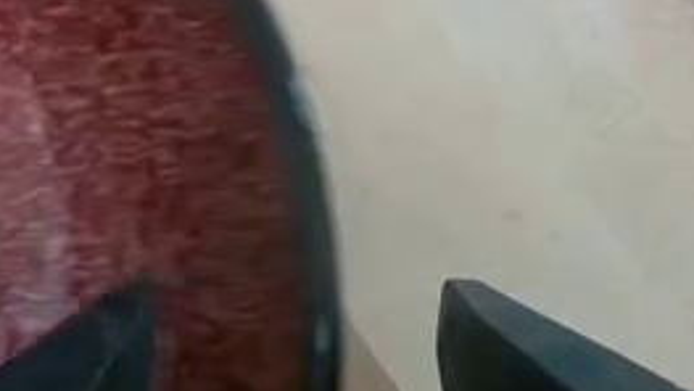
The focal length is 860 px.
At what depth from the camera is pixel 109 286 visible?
0.400 ft

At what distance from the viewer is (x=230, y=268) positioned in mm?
123

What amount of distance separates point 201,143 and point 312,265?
0.024 m

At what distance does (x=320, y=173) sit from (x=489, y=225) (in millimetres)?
29

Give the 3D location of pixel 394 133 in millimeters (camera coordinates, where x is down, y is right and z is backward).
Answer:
(-11, 8, -149)

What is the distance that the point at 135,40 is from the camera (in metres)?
0.129

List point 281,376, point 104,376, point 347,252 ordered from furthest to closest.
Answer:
point 347,252 → point 281,376 → point 104,376

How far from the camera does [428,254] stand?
144mm

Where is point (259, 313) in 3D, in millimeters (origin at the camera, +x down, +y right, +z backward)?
(17, -13, -123)

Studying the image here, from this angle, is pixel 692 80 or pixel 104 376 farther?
pixel 692 80

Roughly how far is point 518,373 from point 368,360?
5.5 cm

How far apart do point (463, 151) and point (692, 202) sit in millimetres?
39

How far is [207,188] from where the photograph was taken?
125 millimetres

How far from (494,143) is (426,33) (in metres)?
0.023

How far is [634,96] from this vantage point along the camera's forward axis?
15.4 centimetres

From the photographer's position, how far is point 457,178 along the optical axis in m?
0.148

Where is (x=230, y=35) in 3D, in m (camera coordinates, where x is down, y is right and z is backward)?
(-0.025, -0.018, -0.131)

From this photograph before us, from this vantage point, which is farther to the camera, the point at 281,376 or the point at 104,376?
the point at 281,376

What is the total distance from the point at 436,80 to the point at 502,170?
0.019 m

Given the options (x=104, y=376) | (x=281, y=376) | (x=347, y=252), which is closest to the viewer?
(x=104, y=376)

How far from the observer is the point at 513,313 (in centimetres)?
9.7

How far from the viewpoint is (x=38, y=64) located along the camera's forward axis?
12.7cm
